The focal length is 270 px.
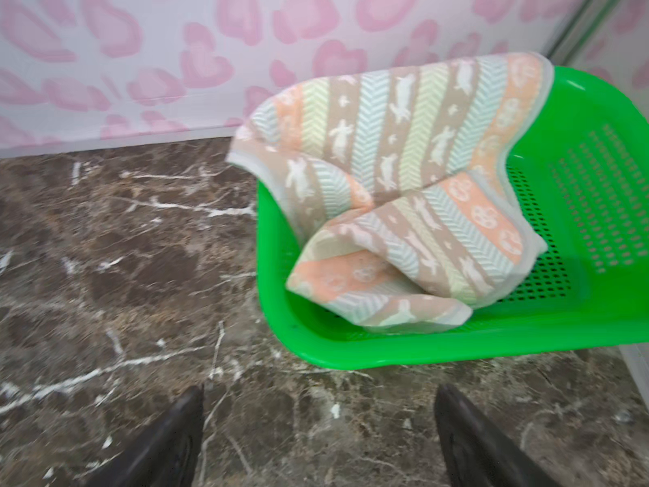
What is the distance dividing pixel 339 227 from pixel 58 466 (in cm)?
32.9

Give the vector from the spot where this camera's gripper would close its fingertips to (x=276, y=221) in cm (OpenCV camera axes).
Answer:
(-3.8, -6.8, 14.1)

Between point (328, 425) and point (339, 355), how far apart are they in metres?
0.110

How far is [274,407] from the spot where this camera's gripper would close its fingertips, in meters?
0.201

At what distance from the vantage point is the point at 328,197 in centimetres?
27.0

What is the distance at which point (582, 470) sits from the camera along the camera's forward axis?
24.6cm

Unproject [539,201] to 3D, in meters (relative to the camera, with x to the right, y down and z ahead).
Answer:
(0.266, -0.049, 0.345)

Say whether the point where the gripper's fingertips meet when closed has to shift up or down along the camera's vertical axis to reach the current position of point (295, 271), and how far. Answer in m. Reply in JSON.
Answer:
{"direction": "up", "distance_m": 0.030}

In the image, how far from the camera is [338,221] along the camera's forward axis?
0.236 m

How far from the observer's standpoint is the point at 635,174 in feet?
0.881

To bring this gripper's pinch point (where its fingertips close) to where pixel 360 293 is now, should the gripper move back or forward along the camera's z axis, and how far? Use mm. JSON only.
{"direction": "forward", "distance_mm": 122}

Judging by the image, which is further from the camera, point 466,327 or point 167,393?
point 167,393

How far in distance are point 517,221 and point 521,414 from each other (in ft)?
0.590

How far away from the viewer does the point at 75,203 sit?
35.4cm

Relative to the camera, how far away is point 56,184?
1.199 feet

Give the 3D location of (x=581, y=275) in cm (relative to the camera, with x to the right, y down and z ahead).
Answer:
(28.0, 3.3, 30.5)

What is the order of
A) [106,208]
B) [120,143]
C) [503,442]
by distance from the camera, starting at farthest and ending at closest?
[120,143]
[106,208]
[503,442]

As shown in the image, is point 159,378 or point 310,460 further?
point 159,378

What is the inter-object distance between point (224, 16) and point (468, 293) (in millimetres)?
381

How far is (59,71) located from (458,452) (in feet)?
1.688

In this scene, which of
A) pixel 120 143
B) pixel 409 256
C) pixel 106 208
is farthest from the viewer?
pixel 120 143

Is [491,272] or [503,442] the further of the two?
[491,272]

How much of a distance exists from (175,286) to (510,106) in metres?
0.421

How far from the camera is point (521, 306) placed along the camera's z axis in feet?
0.972

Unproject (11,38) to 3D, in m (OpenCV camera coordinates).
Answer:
(-0.350, -0.215, 0.297)

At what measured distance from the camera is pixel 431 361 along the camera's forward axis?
192mm

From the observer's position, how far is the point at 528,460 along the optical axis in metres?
0.064
